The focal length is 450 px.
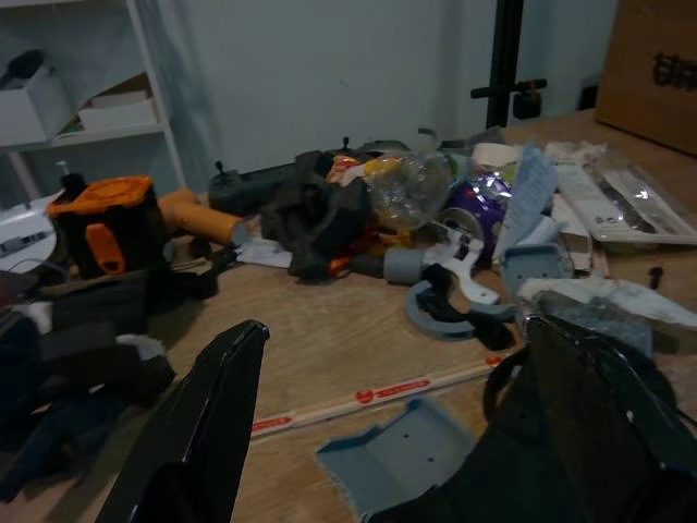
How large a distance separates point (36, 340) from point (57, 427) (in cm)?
4.8

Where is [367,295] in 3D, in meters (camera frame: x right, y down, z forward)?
(0.014, 0.030, 0.384)

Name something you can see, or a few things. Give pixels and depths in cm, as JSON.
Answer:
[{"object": "purple wrapper", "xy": [478, 206], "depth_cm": 39.1}]

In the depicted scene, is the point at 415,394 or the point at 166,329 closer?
the point at 415,394

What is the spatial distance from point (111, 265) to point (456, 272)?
0.315 metres

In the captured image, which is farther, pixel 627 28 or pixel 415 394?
pixel 627 28

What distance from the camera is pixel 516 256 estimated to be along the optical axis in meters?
0.364

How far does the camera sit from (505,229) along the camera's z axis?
0.368 meters

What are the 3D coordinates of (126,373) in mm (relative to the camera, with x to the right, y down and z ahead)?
(-130, 65, 255)

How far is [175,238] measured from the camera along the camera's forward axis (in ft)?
1.649

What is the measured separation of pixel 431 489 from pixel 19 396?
8.41 inches

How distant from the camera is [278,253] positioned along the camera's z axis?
0.447m

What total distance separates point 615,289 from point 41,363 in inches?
13.65

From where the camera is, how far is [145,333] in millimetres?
329

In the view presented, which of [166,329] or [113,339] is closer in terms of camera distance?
[113,339]

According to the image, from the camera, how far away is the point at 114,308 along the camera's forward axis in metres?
0.324

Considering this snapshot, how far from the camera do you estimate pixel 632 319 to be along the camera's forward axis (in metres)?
0.288

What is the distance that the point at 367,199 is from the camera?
1.251 feet
